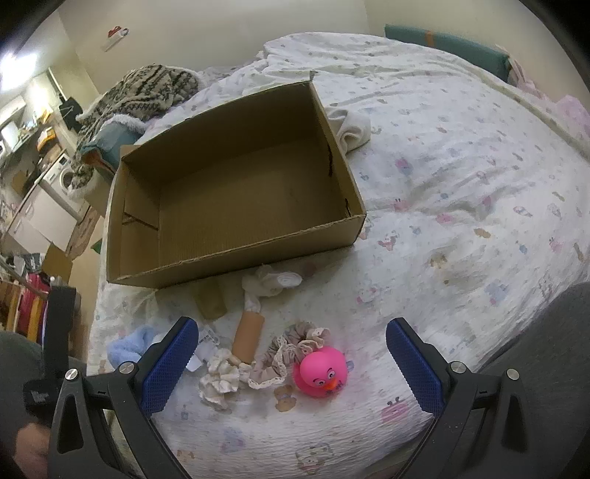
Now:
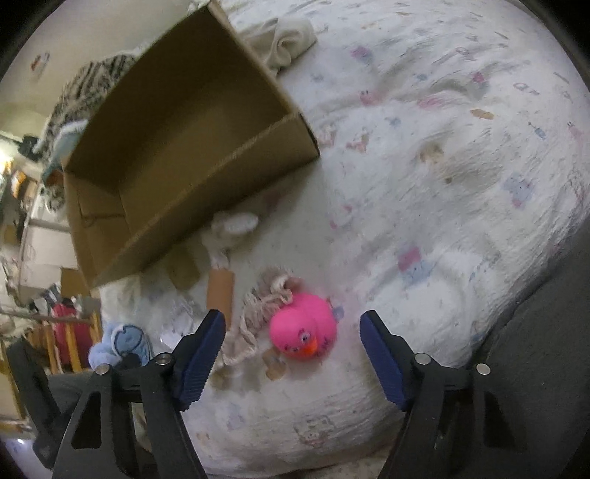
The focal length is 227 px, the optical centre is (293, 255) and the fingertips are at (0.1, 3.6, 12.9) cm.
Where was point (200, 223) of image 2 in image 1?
[240, 267]
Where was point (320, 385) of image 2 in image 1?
[326, 418]
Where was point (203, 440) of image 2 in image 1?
[185, 459]
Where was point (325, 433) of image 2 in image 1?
[322, 460]
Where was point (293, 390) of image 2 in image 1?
[301, 421]
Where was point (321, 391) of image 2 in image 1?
[327, 423]
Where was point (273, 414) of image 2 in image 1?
[276, 440]
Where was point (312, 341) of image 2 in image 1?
[334, 379]
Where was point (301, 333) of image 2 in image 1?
[329, 371]
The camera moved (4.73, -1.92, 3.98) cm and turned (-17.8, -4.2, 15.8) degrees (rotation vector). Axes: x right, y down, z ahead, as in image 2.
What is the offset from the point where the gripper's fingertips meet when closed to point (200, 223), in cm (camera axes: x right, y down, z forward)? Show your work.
Match in image 1: (240, 267)
Lens distortion: too large to triangulate
Depth ≈ 20.3 cm
Right of the camera ≈ -8.9 cm
Down from the camera ≈ -3.1 cm
Offset = (right, down, depth) - fingertips = (-8.9, -3.1, 20.3) - (0.1, 3.6, 12.9) = (-9.0, -6.7, 7.4) cm
If I closed now, would that point be between the fingertips? no
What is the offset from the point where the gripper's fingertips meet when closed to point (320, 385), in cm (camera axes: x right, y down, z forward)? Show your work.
Match in image 1: (326, 418)
Lens distortion: too large to triangulate
Depth ≈ 12.9 cm
Right of the camera ≈ 1.7 cm
Down from the camera ≈ 8.4 cm
Offset = (right, down, depth) - fingertips = (1.7, 8.4, 12.9) - (0.1, 3.6, 12.9) = (1.6, 4.8, 0.0) cm
If I closed now, would that point be between the fingertips? no
